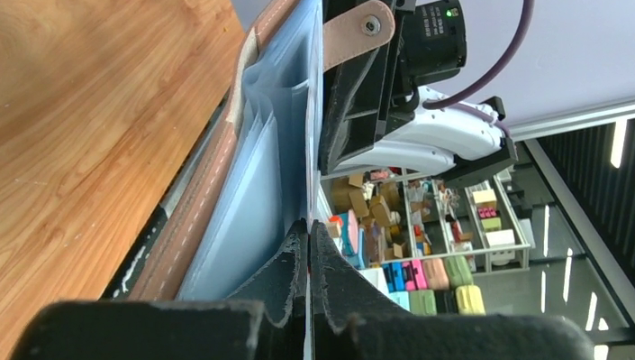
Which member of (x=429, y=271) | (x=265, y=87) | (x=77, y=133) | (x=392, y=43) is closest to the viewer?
(x=265, y=87)

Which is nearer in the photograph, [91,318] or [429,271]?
[91,318]

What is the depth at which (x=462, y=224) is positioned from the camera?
4.616 m

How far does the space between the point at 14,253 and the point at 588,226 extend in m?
5.126

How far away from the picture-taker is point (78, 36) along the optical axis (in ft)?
1.029

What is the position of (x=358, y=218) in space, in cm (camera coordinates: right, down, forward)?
(46.5, 44.6, 449.3)

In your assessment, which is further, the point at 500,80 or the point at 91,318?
the point at 500,80

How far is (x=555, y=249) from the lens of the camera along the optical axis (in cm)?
434.9

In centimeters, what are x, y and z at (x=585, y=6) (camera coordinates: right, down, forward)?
(44.1, -28.5, 64.0)

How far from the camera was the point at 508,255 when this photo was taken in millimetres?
4301

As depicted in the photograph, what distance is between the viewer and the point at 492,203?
462.3 centimetres

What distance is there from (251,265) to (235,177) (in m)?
0.027

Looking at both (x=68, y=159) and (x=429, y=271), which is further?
(x=429, y=271)

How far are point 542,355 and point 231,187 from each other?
0.082m

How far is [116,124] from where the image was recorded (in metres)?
0.337

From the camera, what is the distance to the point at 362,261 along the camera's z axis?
4059 millimetres

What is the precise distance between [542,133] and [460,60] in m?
0.580

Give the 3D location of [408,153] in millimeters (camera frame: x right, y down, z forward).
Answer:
(116, -33, 498)

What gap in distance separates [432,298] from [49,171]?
4.134 meters

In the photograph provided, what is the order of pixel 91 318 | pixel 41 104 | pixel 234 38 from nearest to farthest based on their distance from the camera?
pixel 91 318
pixel 41 104
pixel 234 38

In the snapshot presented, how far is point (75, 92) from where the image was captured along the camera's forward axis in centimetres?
29.9

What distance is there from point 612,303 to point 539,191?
1.393 m

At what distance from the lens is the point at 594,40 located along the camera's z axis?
671mm
